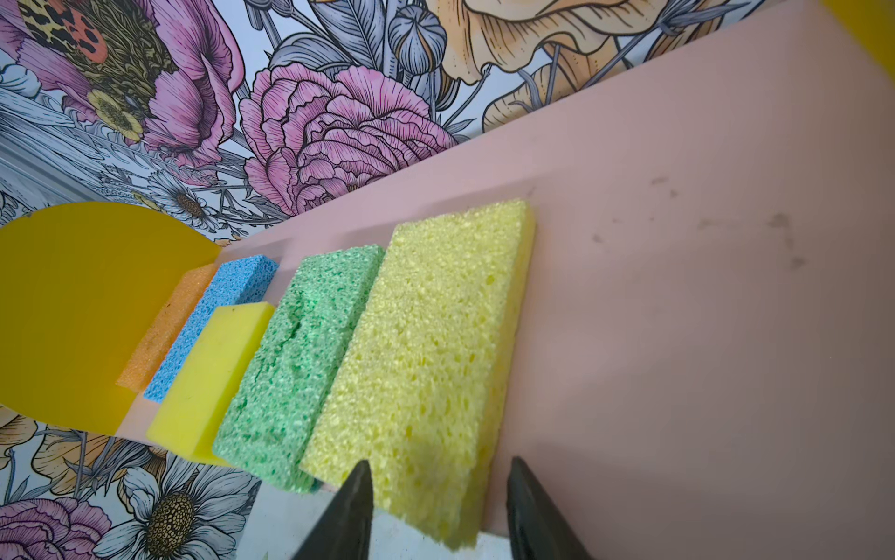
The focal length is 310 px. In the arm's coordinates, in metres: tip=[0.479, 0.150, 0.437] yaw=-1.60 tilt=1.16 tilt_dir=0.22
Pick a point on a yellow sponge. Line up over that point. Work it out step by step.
Yellow sponge: pixel (184, 426)
Where the gripper would land: (443, 478)
Offset right in the picture ≈ -0.157 m
Offset up in the picture ≈ 0.034 m
Picture right, in the arm's axes = (cos(yaw), sin(yaw)) = (cos(-1.60), sin(-1.60)) = (-0.029, -1.000)
Picture up, in the arm's axes = (-sin(yaw), cos(yaw)) = (1.000, -0.029)
Move = offset right × picture right + offset up × picture up = -0.157 × (-0.029, -1.000) + 0.034 × (1.000, -0.029) = (0.039, 0.156) m
Goal = tip + move = (0.479, 0.150) + (0.039, 0.156) = (0.518, 0.306) m
Distance to move = √(0.039² + 0.156²) = 0.161 m
Lined up to begin with (within 0.02 m)? 0.161 ≥ 0.02, so no
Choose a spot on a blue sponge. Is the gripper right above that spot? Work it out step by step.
Blue sponge: pixel (244, 276)
Where the gripper would land: (443, 478)
Offset right in the picture ≈ -0.180 m
Offset up in the picture ≈ 0.149 m
Picture right, in the arm's axes = (cos(yaw), sin(yaw)) = (cos(-1.60), sin(-1.60)) = (-0.029, -1.000)
Picture up, in the arm's axes = (-sin(yaw), cos(yaw)) = (1.000, -0.029)
Move = offset right × picture right + offset up × picture up = -0.180 × (-0.029, -1.000) + 0.149 × (1.000, -0.029) = (0.154, 0.176) m
Goal = tip + move = (0.479, 0.150) + (0.154, 0.176) = (0.633, 0.326) m
Distance to move = √(0.154² + 0.176²) = 0.234 m
Lined up (within 0.02 m)? 0.234 ≥ 0.02, so no
